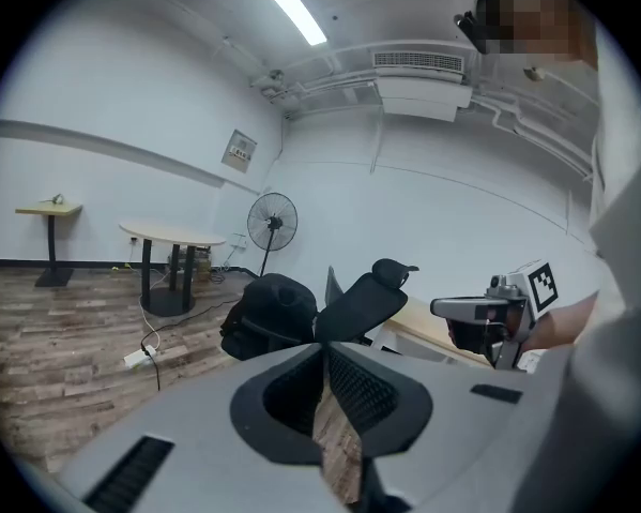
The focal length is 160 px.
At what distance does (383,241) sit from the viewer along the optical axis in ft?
5.831

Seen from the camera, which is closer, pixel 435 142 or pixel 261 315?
pixel 261 315

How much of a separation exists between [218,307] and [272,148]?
105.66 inches

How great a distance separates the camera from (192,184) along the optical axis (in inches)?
70.26

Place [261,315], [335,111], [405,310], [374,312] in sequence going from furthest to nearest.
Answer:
[335,111], [405,310], [374,312], [261,315]

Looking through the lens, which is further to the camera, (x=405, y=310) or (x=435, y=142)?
(x=435, y=142)

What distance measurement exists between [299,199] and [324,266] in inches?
42.90

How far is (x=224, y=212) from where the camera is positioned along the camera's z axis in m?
2.315

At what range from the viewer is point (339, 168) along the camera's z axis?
6.795ft

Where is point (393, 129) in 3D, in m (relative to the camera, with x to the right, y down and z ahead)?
(0.959, -1.698, 1.719)

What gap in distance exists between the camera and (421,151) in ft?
5.141

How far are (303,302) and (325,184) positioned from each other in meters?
2.023

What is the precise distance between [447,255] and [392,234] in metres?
0.647

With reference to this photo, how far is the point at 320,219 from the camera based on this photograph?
218.2 cm

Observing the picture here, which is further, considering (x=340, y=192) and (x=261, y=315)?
(x=340, y=192)

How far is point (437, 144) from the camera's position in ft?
4.805

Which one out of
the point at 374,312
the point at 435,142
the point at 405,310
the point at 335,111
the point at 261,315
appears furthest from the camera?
the point at 335,111

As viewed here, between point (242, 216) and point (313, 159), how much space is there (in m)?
1.504

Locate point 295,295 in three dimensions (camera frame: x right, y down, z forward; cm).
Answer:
(-8.1, 12.7, 51.9)

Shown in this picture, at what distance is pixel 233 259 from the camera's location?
2.689 meters

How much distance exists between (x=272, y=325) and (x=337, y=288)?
789mm

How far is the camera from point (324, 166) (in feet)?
7.168

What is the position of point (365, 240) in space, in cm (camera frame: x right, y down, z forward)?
(53.5, -19.3, 188.1)
